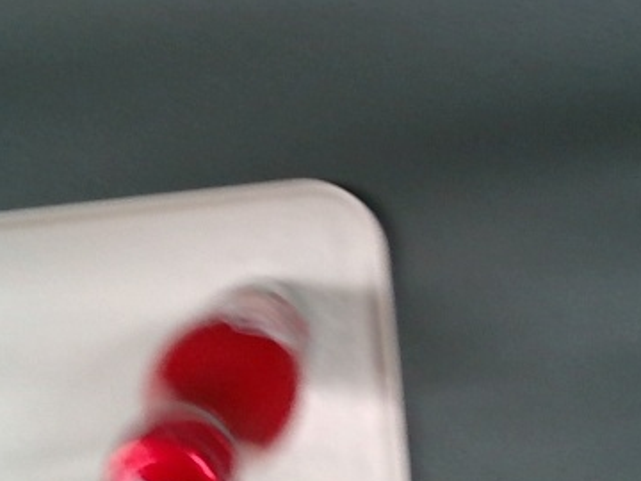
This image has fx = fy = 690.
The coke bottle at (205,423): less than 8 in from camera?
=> yes
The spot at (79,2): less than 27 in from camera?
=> yes
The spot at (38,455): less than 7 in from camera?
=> no
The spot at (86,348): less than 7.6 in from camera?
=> no
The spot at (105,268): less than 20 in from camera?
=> yes
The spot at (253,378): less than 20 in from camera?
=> yes
